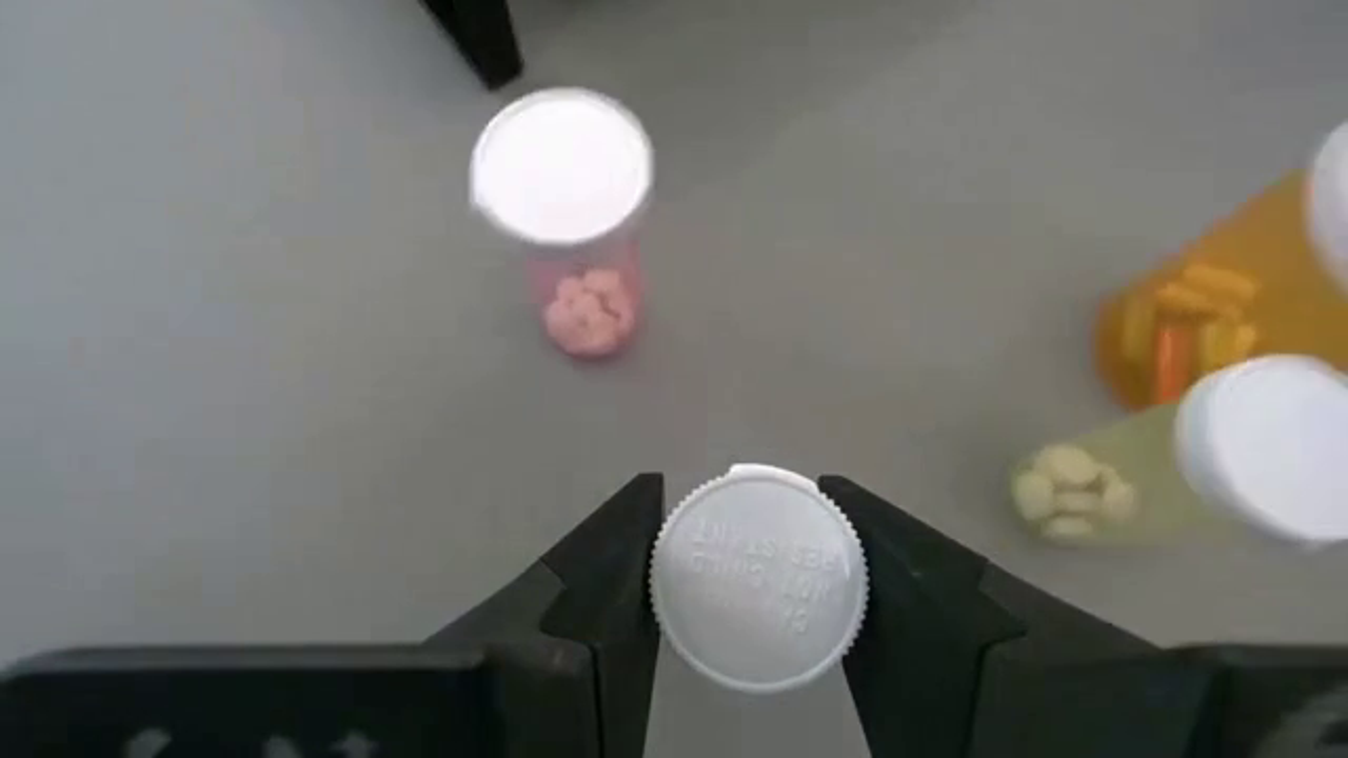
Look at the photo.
If you guide a person facing the camera toward the orange bottle located at (1201,316) by clock directions, with 12 straight ahead, is it closer to 9 o'clock or 3 o'clock?
Answer:
9 o'clock
Would an on-camera flash light the orange bottle located at (1201,316) less strongly than the white-capped medicine bottle located at (761,580)?
Answer:
yes
In a y-up frame laid over the photo, is the y component of the offset vector from the orange bottle located at (1201,316) toward the white-capped medicine bottle located at (761,580) negative or positive?
Answer:
negative
If a reach ended at the white-capped medicine bottle located at (761,580) instead of the orange bottle located at (1201,316), which way must the arm go to fix it, left or right?
Answer:
right
Comparing closeness to the camera, which of these claims is accurate: the orange bottle located at (1201,316) is nearer or the white-capped medicine bottle located at (761,580) is nearer?
Answer:
the white-capped medicine bottle is nearer
If the yellowish bottle located at (1243,455) tows the white-capped medicine bottle located at (761,580) behind it, which way is the pair heading in the image, left or right?
Answer:
right
